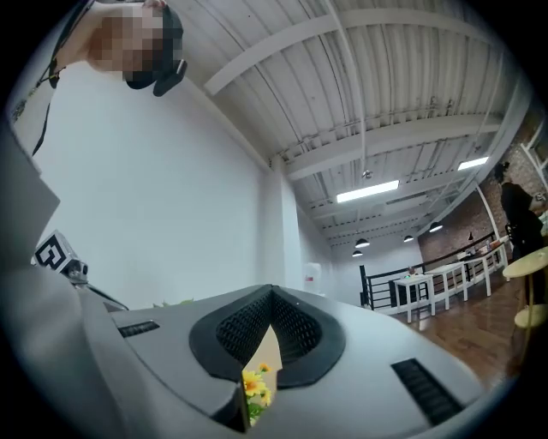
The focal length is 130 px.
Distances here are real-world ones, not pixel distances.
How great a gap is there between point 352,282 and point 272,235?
4468 millimetres

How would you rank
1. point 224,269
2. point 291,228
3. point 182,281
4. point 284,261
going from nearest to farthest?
1. point 182,281
2. point 224,269
3. point 284,261
4. point 291,228

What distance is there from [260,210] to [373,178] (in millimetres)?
2571

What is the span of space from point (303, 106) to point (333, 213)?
2.656 m

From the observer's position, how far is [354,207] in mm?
2990

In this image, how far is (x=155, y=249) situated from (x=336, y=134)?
2390mm

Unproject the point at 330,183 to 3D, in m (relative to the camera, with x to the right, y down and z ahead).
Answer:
(1.202, -0.738, 2.577)

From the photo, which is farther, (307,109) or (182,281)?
(307,109)

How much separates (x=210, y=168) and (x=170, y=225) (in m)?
0.605

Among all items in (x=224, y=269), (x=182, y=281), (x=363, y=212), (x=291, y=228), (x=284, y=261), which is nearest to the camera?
(x=182, y=281)

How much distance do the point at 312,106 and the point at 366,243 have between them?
4.088 m

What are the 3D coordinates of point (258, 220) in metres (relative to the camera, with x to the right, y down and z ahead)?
(-0.188, 0.035, 1.483)

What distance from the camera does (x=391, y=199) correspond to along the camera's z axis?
2527 millimetres

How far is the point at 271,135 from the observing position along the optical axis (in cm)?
169.2

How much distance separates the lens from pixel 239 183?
1.333 metres

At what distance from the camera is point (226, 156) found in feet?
4.050

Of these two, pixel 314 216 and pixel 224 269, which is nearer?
pixel 224 269

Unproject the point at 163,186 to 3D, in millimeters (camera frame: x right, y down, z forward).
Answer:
(-711, -201, 673)

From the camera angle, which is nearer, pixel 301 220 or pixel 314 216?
pixel 301 220

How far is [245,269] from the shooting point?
1139 mm

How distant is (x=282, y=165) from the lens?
1.945m

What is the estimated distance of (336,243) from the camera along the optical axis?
4.747m

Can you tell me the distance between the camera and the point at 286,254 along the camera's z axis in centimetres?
134.9
